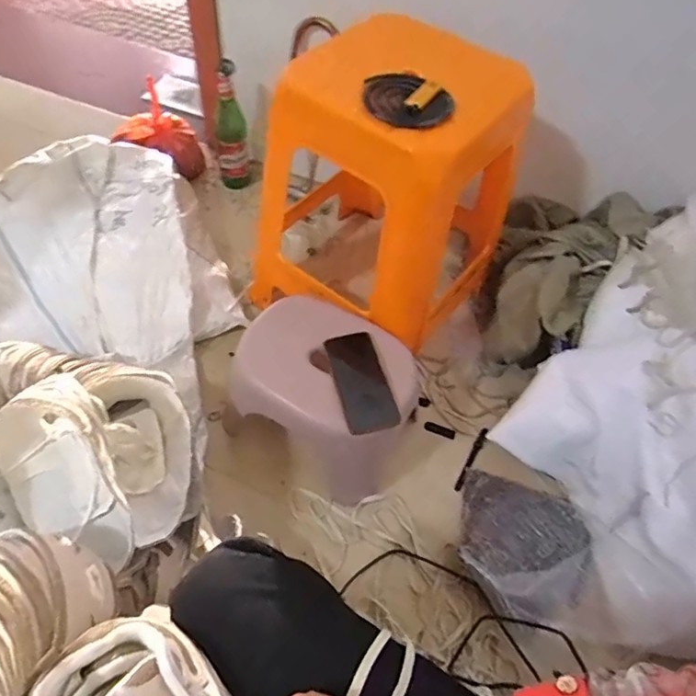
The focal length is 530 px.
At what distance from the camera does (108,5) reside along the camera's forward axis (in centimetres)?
190.6

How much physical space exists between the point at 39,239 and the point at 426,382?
2.641 feet

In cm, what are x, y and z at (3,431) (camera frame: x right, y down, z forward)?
(-43.0, 10.4, 64.9)

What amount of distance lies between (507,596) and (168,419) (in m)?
0.547

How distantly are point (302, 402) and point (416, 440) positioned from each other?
0.281 m

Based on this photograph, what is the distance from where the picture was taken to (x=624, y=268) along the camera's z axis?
1029 millimetres

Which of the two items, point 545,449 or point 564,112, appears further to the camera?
point 564,112

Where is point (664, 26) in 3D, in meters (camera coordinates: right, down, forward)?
(0.446, -0.455, 0.765)

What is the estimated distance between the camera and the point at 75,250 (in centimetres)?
102.1

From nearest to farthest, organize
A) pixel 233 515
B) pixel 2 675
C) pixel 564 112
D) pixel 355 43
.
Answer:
pixel 2 675 < pixel 355 43 < pixel 233 515 < pixel 564 112

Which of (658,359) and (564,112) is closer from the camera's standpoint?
(658,359)

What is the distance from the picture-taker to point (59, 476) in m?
0.663

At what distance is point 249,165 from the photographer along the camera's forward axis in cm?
127.1

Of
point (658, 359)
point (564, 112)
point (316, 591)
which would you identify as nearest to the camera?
point (316, 591)

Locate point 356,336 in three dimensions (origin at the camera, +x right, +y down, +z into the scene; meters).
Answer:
(0.012, -0.017, 0.827)

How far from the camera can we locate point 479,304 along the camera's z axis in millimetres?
1137

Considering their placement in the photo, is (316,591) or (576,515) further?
(576,515)

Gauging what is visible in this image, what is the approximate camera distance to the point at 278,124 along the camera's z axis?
783 mm

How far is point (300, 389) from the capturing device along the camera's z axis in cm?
78.5

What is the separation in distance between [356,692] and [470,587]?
1.423ft

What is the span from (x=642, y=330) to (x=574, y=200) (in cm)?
46.0

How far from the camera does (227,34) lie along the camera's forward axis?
113.2 centimetres

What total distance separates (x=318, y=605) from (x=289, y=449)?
40.4 centimetres
